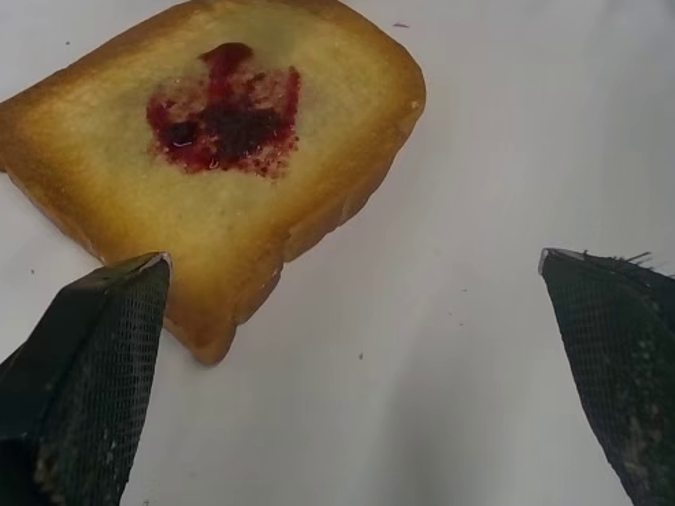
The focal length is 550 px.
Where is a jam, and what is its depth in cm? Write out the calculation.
Position in the image: (221, 118)
Edges: (148, 103), (296, 112)
Apparent size = sqrt((296 - 148)^2 + (112 - 103)^2) = 148 px
Real size ≈ 5.0 cm
Distance from the camera = focal length * real size / apparent size = 550 * 5.0 / 148 = 18.6 cm
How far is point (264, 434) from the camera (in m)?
0.146
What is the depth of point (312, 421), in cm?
14.8
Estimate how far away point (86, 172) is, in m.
0.167
